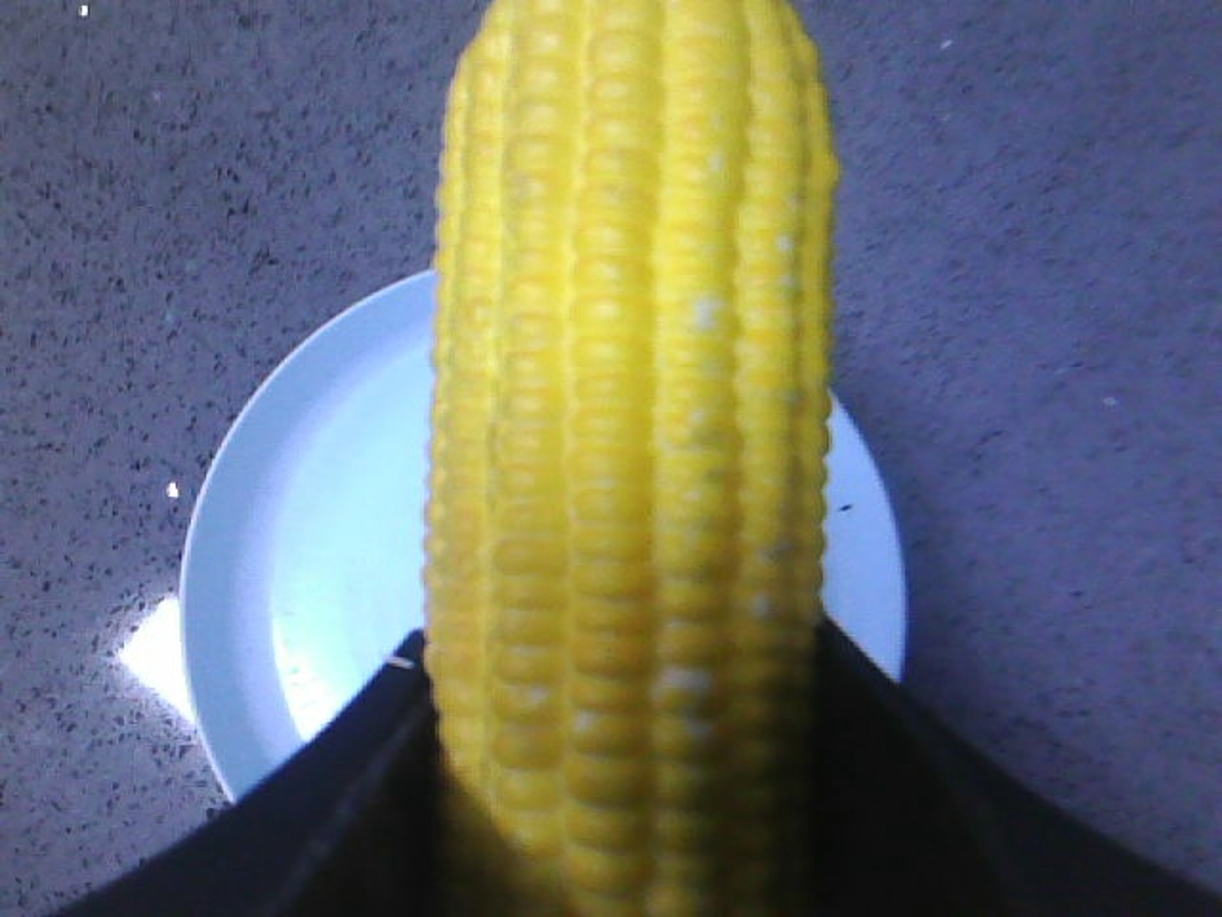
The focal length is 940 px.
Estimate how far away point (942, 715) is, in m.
0.25
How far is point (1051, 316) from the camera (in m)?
0.29
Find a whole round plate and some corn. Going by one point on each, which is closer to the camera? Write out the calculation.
Whole round plate: pixel (302, 558), depth ~ 25.9 cm
Corn: pixel (625, 545), depth ~ 8.6 cm
Comparison: 8.6 < 25.9
Answer: corn
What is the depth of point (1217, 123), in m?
0.32
